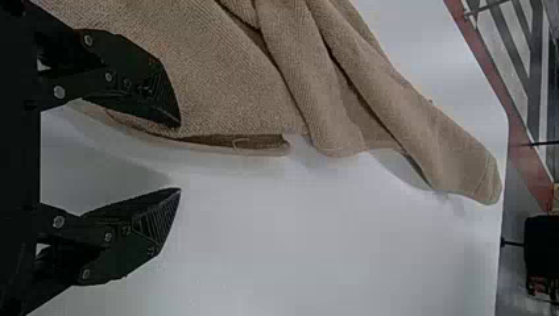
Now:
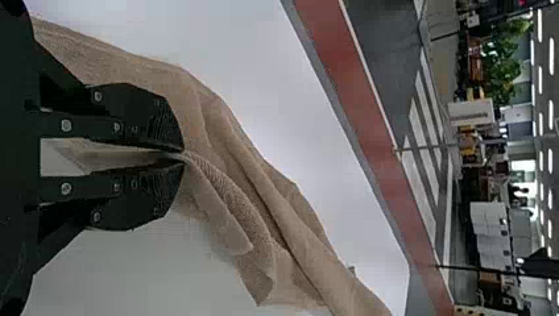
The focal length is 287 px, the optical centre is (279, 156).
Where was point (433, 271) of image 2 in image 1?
[525, 150]
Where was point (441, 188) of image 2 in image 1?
[533, 55]
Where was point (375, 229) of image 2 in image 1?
[456, 62]
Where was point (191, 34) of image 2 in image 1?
out of view
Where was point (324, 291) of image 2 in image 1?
[391, 120]
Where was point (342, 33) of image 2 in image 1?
out of view
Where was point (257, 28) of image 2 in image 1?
out of view
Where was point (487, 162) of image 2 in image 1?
out of view
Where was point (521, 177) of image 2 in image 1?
out of view
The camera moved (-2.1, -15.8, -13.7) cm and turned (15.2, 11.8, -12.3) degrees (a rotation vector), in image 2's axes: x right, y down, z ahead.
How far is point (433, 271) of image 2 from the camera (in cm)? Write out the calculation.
In image 1: (525, 150)
Lens distortion: small
Without the rotation = (525, 150) rotated by (-15.2, -11.8, 12.3) degrees = (434, 266)
Shift in y = 266 − 271 = -5 px, too small to triangulate
Depth ≈ 487.2 cm
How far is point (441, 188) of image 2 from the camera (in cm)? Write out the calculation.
In image 1: (533, 55)
Lens distortion: small
Without the rotation = (533, 55) rotated by (-15.2, -11.8, 12.3) degrees = (443, 183)
Shift in y = 183 − 188 = -5 px, too small to triangulate
Depth ≈ 608.3 cm
